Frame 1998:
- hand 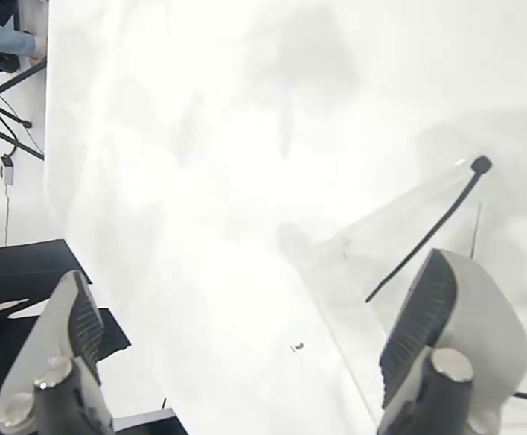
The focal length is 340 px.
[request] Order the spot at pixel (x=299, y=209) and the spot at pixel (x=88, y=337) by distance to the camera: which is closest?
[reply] the spot at pixel (x=88, y=337)
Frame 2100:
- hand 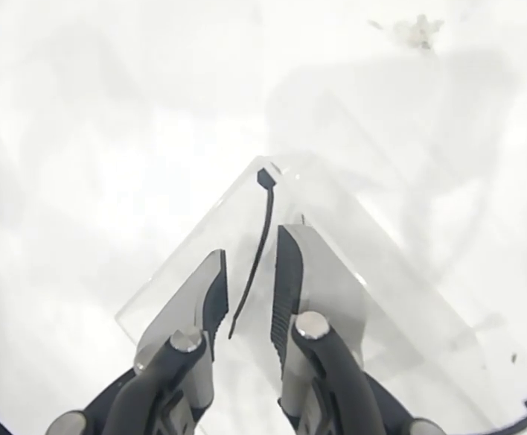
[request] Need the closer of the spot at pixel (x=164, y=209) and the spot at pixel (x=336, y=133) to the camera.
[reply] the spot at pixel (x=336, y=133)
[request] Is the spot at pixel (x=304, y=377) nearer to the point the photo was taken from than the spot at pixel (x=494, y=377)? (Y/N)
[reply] Y
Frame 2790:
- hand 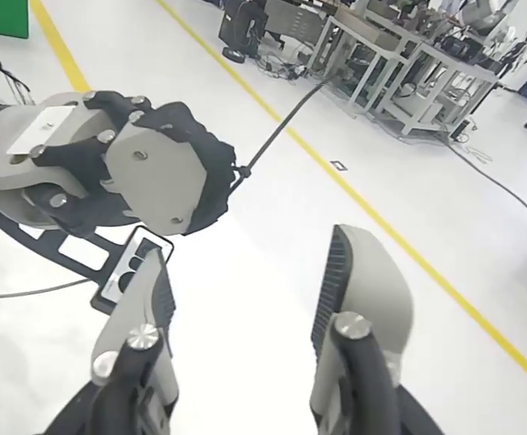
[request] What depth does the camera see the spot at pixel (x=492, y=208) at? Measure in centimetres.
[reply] around 331.0 cm
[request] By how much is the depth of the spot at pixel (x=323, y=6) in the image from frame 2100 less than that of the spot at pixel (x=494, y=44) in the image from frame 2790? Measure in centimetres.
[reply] 357.4 cm
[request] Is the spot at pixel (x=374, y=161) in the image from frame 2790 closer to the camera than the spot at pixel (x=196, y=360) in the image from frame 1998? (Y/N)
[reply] N
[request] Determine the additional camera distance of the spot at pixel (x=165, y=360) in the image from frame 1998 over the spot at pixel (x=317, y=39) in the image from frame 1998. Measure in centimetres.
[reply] around 14.3 cm
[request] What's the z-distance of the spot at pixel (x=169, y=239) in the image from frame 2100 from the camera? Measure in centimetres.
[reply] around 16.4 cm
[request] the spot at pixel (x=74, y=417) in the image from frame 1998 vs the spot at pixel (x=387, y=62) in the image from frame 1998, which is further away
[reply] the spot at pixel (x=387, y=62) in the image from frame 1998
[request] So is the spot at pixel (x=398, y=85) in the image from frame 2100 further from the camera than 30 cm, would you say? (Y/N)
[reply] N
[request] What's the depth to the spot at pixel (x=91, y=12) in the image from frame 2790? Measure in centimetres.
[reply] around 300.1 cm
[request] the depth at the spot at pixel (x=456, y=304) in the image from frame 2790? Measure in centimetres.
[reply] around 198.0 cm
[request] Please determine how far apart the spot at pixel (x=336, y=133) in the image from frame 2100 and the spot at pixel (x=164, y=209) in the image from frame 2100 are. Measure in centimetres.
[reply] around 8.8 cm
